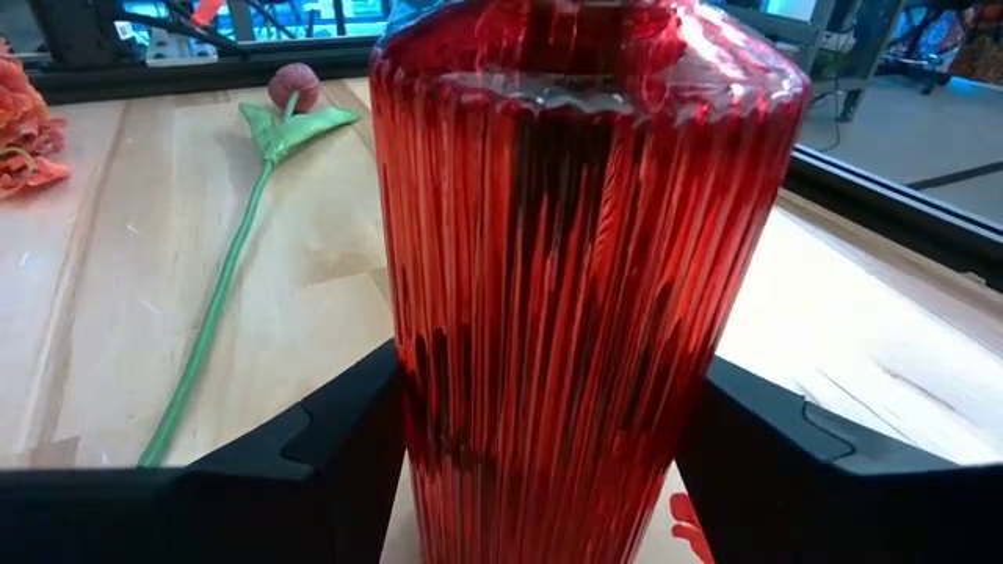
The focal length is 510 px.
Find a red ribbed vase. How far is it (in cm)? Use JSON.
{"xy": [583, 235], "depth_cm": 5.7}
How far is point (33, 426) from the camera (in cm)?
14.7
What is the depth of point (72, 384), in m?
0.160
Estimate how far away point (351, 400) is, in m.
0.074
